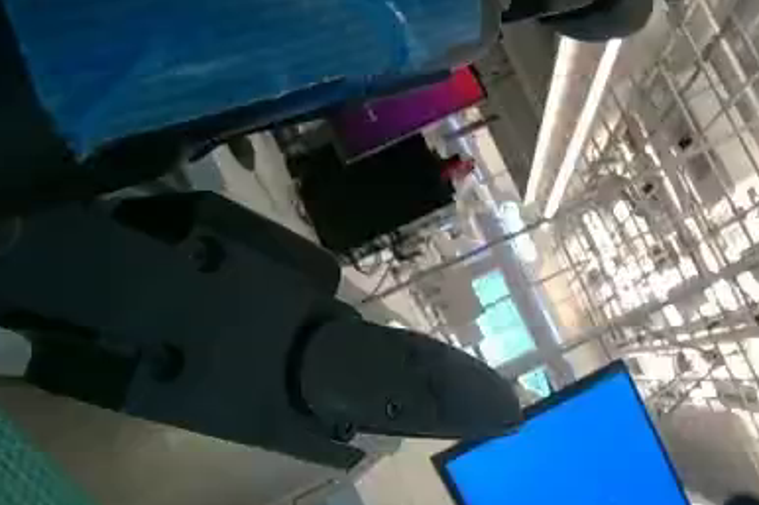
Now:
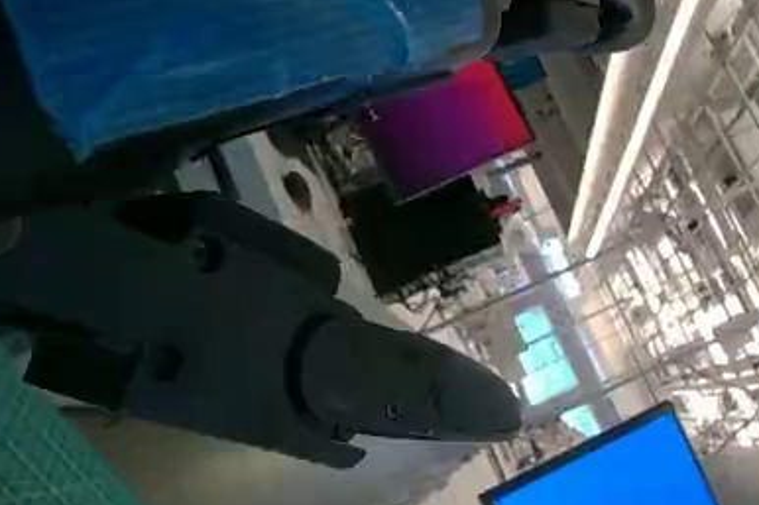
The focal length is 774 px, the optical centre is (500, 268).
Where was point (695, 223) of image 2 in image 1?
[650, 185]
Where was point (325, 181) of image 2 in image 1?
[271, 140]
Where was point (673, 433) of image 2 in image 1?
[628, 395]
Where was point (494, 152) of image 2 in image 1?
[446, 110]
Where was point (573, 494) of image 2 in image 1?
[526, 454]
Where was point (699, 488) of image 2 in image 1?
[652, 446]
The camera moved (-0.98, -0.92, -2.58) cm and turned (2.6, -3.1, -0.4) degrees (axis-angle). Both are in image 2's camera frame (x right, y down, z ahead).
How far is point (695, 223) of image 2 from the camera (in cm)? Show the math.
In image 1: (650, 185)
Lens distortion: small
With the camera's turn undone = (650, 185) rotated by (-2.6, 3.1, 0.4) degrees = (694, 221)
Shift in y = 221 - 223 = -2 px, too small to triangulate
Depth ≈ 545.4 cm
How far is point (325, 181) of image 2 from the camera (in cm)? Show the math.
In image 1: (271, 140)
Lens distortion: small
With the camera's turn undone = (271, 140) rotated by (-2.6, 3.1, 0.4) degrees = (318, 176)
Shift in x = 318 - 325 = -7 px, too small to triangulate
Depth ≈ 171.9 cm
